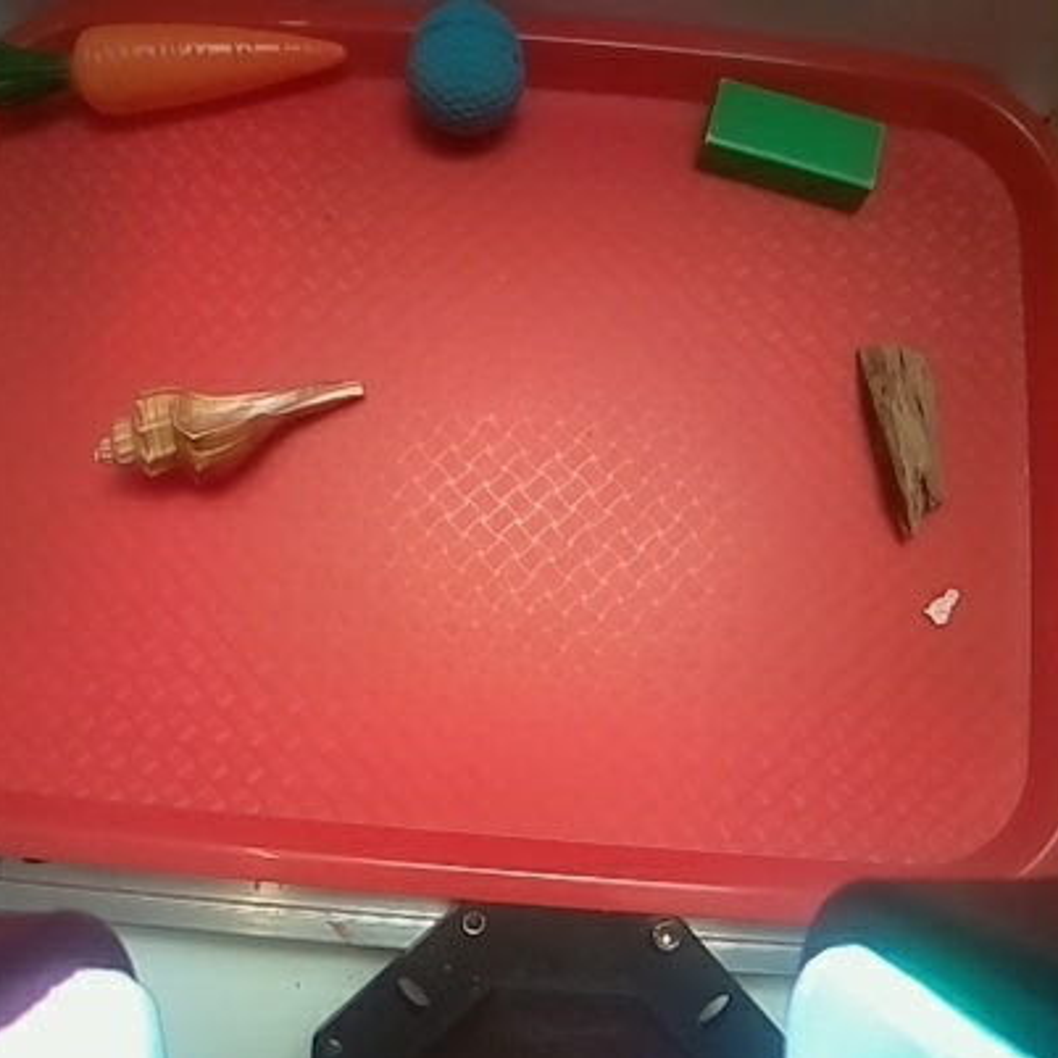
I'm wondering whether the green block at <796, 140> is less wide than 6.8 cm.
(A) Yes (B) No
A
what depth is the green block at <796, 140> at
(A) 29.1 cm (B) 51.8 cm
A
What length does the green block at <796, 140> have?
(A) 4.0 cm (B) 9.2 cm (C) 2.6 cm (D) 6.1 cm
D
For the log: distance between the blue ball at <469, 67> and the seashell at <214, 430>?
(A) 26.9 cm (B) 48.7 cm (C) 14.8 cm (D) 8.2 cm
C
